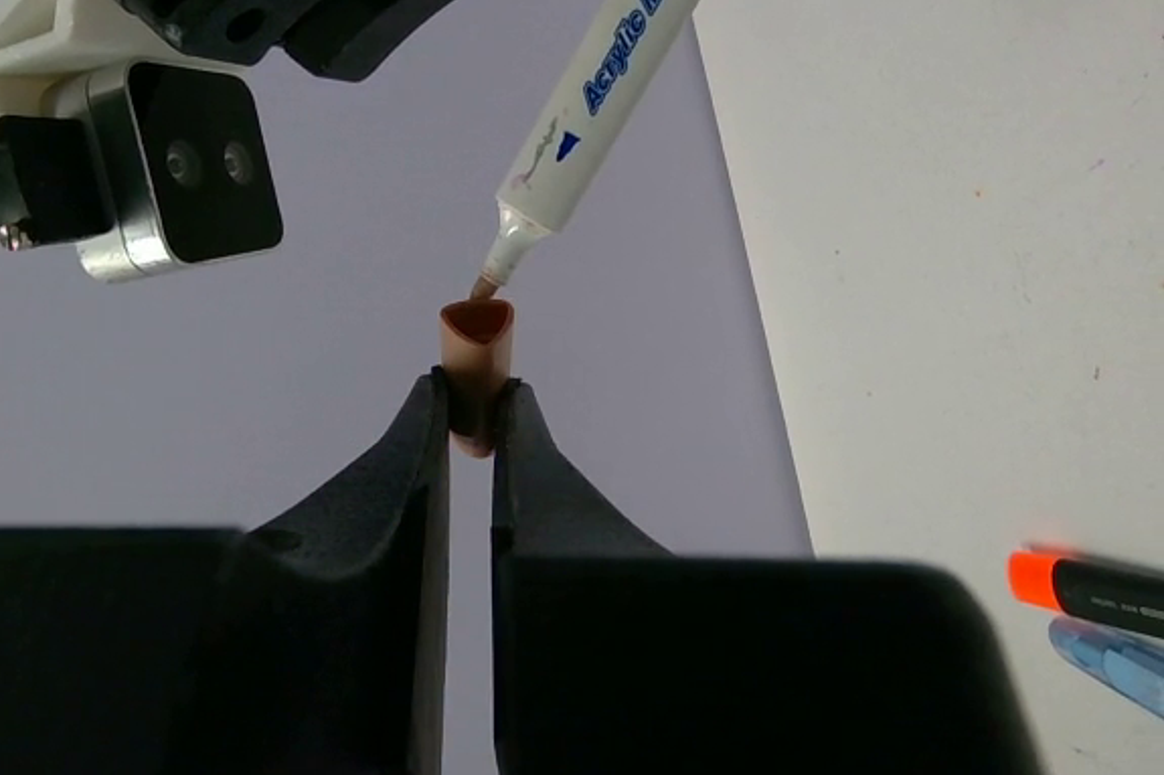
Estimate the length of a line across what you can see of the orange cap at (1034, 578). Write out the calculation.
Actual size ≈ 2.5 cm
Edges: (1033, 553), (1035, 603)
Apparent size = √((1035 − 1033)² + (603 − 553)²) = 50 px
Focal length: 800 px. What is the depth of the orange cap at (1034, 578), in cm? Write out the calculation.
Depth = focal length × actual size / apparent size = 800 × 2.5 / 50 = 40.0 cm
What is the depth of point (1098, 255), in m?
0.344
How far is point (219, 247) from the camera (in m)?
0.167
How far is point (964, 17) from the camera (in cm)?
39.8
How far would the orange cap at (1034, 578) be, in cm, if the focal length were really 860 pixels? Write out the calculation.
Depth = focal length × actual size / apparent size = 860 × 2.5 / 50 = 43.0 cm
